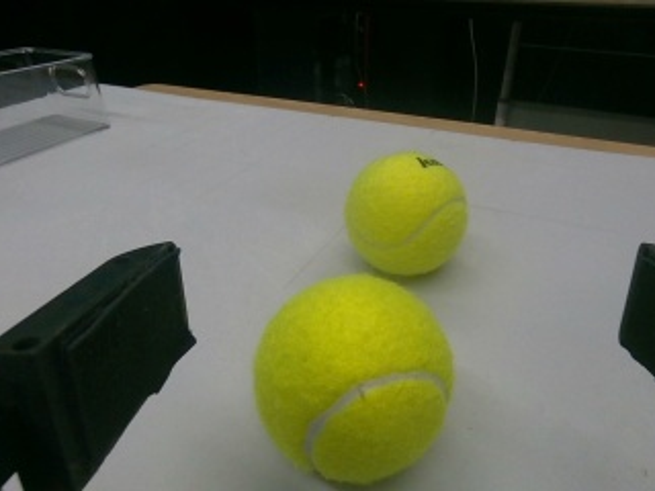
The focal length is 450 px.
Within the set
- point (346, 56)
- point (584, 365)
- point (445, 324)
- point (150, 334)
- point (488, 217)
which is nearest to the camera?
point (150, 334)

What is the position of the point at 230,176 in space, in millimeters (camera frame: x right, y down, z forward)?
(-79, -56, 373)

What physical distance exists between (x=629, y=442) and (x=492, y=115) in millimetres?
1540

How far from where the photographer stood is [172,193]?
0.35m

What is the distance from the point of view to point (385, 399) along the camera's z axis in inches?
4.73

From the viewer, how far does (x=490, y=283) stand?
0.787 ft

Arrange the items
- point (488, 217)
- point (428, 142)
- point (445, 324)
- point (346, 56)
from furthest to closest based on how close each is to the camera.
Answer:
point (346, 56), point (428, 142), point (488, 217), point (445, 324)

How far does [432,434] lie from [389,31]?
181.9cm

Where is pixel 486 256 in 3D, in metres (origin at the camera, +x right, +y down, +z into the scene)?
(0.096, 0.007, 0.261)

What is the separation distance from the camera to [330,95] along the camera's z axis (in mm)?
1912

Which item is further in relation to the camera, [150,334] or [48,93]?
[48,93]

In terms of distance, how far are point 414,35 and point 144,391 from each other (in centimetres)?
178.3

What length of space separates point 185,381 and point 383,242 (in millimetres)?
109

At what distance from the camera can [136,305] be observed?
7.3cm

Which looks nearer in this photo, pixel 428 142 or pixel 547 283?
pixel 547 283

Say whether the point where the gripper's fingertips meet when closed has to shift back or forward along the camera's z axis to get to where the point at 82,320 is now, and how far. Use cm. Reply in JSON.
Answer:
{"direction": "back", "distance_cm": 4.8}

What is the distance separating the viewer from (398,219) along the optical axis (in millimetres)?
210

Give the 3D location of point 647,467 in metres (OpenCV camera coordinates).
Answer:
(0.114, 0.079, 0.148)

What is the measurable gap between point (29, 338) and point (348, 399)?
0.08 metres

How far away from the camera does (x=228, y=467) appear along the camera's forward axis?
0.16 meters

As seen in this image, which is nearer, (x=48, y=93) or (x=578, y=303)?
(x=578, y=303)

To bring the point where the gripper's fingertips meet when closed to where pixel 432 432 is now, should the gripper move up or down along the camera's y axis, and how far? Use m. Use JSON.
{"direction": "down", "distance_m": 0.050}

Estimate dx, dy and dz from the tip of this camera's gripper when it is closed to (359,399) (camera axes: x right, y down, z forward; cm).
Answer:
(-1.0, 3.5, 0.8)

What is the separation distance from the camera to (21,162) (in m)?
0.42

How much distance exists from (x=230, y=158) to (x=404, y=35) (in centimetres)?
149.9

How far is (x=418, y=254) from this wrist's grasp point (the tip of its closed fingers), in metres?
0.11

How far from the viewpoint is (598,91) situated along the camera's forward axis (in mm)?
1333
